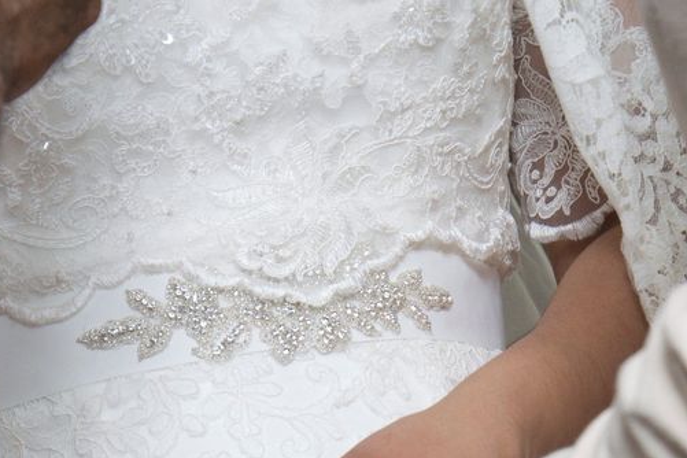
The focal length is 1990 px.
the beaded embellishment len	7.7 in
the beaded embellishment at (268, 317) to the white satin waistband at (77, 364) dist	4.1 in
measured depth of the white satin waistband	41.2 in
